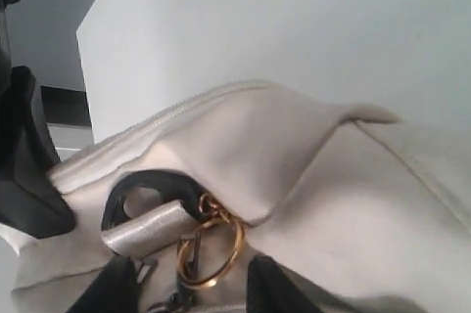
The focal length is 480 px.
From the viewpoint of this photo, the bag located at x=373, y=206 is 115 mm away.
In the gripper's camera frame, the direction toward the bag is up.
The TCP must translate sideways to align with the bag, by 43 mm right.
